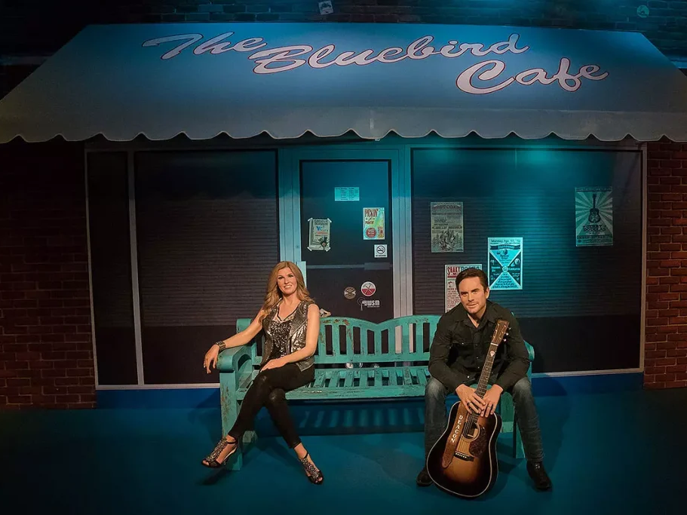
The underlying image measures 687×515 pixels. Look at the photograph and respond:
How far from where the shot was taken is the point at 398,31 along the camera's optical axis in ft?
14.3

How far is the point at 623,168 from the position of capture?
491cm

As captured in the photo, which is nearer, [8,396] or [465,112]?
[465,112]

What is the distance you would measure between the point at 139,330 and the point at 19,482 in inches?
66.7

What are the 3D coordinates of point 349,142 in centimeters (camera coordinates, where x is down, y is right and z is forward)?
(-121, 7, 479)

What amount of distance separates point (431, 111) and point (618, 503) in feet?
10.0

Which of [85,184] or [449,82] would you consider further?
[85,184]

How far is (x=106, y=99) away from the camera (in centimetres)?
364

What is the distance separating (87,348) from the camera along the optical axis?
4858 mm

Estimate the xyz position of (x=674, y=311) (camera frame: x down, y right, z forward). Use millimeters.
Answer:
(607, 3704, 5033)

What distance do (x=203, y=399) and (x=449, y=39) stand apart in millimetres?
4403

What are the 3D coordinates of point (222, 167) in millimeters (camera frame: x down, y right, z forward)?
(-939, -1269, 4809)

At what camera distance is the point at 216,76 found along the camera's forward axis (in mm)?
3812

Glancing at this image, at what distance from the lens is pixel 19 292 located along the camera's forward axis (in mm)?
4782

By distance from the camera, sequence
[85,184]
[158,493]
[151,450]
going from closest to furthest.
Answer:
[158,493] < [151,450] < [85,184]

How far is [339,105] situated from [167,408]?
11.8 feet

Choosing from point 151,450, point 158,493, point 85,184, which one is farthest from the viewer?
point 85,184

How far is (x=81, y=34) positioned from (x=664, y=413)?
672 cm

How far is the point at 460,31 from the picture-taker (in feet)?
14.4

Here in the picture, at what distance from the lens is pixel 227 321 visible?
16.2ft

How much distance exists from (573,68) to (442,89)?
1283 mm

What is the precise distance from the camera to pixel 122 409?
489 centimetres

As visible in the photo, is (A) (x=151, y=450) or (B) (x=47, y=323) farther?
(B) (x=47, y=323)
